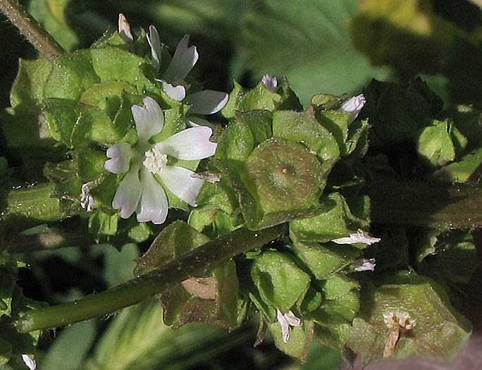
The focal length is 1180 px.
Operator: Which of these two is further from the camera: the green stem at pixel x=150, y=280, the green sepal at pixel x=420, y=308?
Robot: the green sepal
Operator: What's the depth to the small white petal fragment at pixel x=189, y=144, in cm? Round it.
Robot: 10 centimeters
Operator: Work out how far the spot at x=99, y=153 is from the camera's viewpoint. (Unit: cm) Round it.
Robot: 10 centimeters
